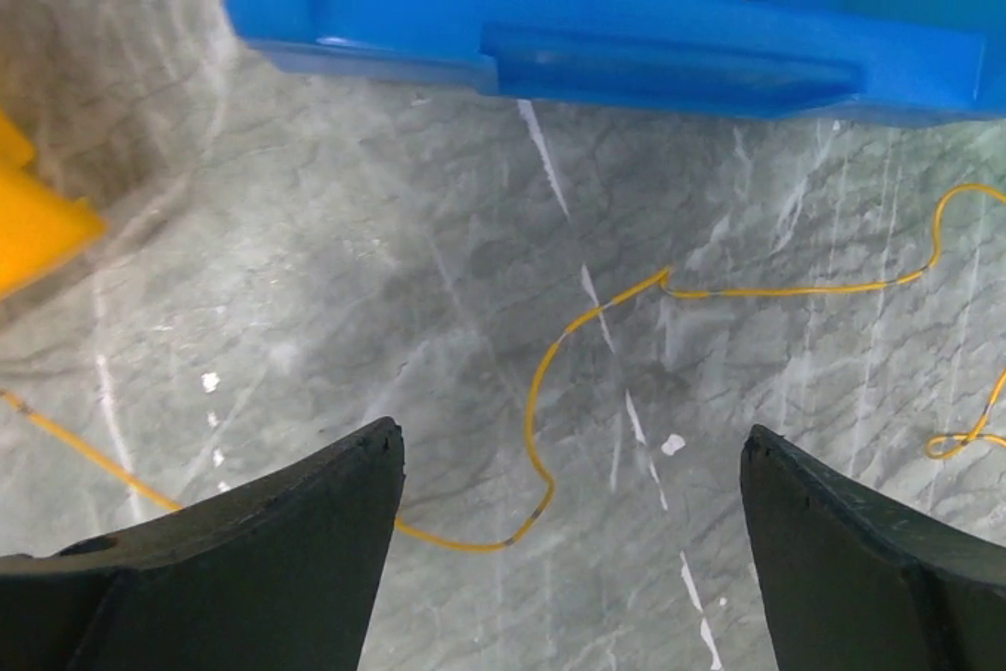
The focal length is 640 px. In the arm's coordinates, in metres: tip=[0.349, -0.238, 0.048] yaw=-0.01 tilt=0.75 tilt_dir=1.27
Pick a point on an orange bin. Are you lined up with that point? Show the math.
Orange bin: at (34, 228)
Spot straight below the gripper: (545, 399)
Gap right in the picture: about -0.100 m
Gap up in the picture: about 0.046 m
Picture right, in the arm's axes = (cos(yaw), sin(yaw)) = (cos(-0.01), sin(-0.01)) = (1.000, -0.010)
Picture up, in the arm's axes = (-sin(yaw), cos(yaw)) = (0.010, 1.000)
Move = gap right * picture right + gap up * picture up = -0.100 * (1.000, -0.010) + 0.046 * (0.010, 1.000) = (-0.100, 0.047) m
New position = tip + move = (0.349, -0.238) + (-0.100, 0.047) = (0.249, -0.191) m
Distance to move = sqrt((-0.100)^2 + 0.047^2) = 0.110 m
Lined up (within 0.02 m)? 0.110 >= 0.02, so no
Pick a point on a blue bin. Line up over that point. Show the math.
Blue bin: at (903, 62)
Spot straight below the gripper: (545, 399)
Gap right in the picture: about 0.061 m
Gap up in the picture: about 0.080 m
Picture right, in the arm's axes = (cos(yaw), sin(yaw)) = (cos(-0.01), sin(-0.01)) = (1.000, -0.010)
Picture up, in the arm's axes = (-sin(yaw), cos(yaw)) = (0.010, 1.000)
Move = gap right * picture right + gap up * picture up = 0.061 * (1.000, -0.010) + 0.080 * (0.010, 1.000) = (0.062, 0.079) m
New position = tip + move = (0.349, -0.238) + (0.062, 0.079) = (0.411, -0.159) m
Distance to move = sqrt(0.062^2 + 0.079^2) = 0.100 m
Lined up to begin with (within 0.02 m)? 0.100 >= 0.02, so no
